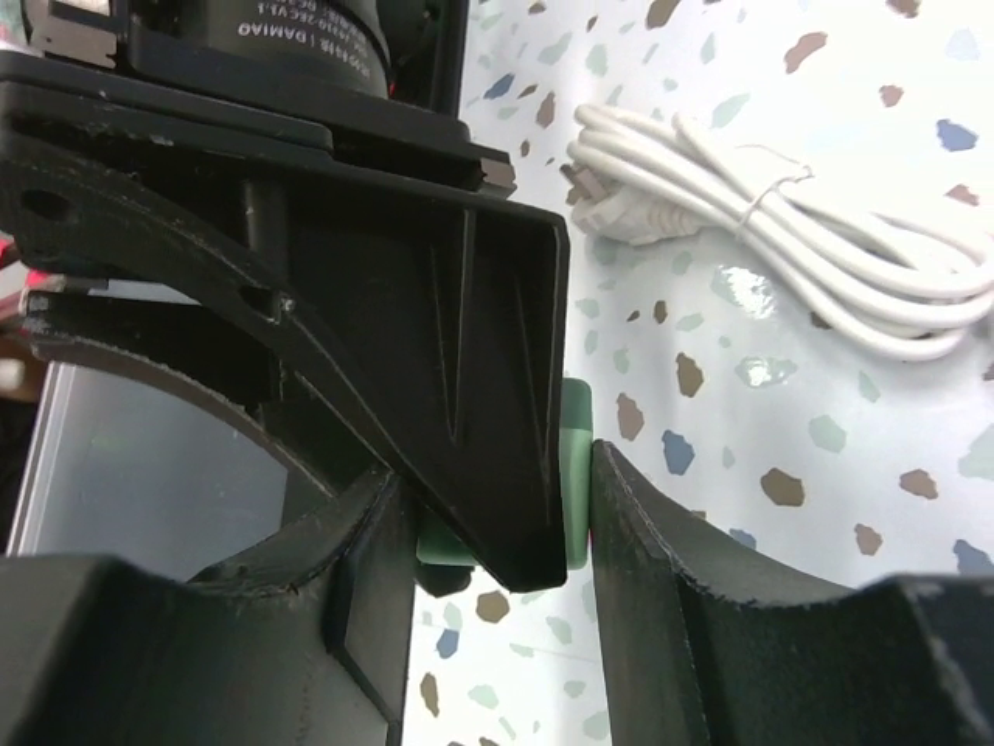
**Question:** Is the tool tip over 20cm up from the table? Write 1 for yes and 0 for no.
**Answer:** 0

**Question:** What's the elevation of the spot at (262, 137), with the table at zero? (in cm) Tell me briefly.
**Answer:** It's 19.1cm up.

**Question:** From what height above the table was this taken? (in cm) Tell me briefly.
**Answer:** It's 24.1cm up.

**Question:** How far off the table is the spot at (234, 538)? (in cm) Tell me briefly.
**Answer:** Its height is 0.0cm.

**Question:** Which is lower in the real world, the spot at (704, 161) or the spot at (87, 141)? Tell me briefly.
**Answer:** The spot at (704, 161) is lower.

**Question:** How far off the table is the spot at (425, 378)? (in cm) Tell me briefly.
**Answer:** It's 15.2cm up.

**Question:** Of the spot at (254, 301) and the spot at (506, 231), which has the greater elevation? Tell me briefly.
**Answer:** It's the spot at (254, 301).

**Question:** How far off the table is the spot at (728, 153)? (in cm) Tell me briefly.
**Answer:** It's 3.8cm up.

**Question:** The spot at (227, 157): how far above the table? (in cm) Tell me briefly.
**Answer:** It's 19.6cm up.

